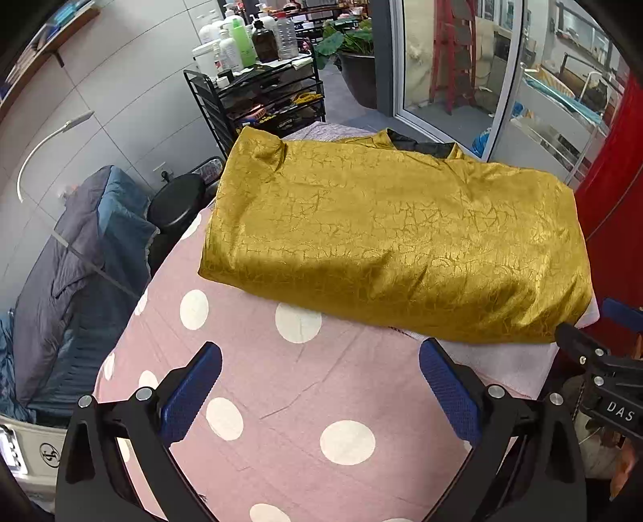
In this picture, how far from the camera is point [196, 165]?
1.175 metres.
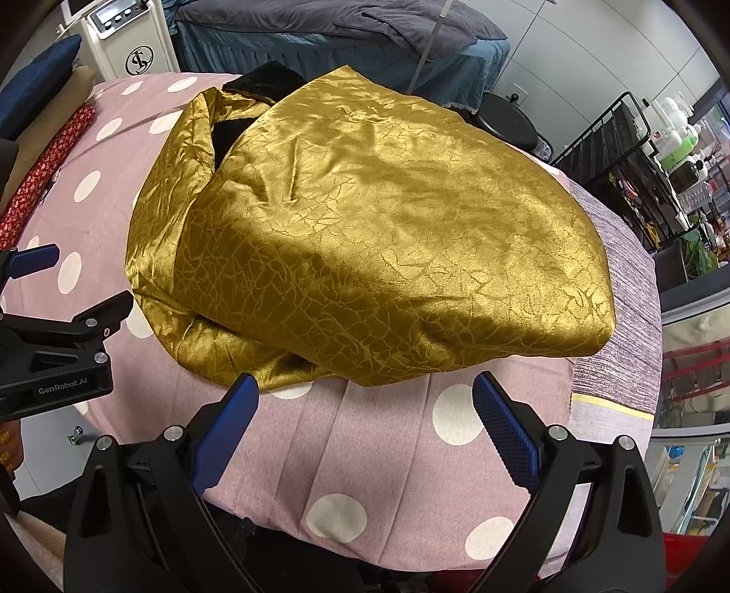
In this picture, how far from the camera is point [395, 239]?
0.178 metres.
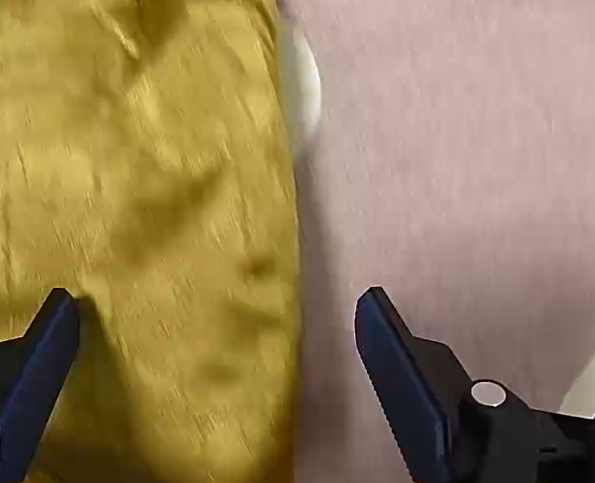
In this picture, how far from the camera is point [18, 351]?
0.086 metres.
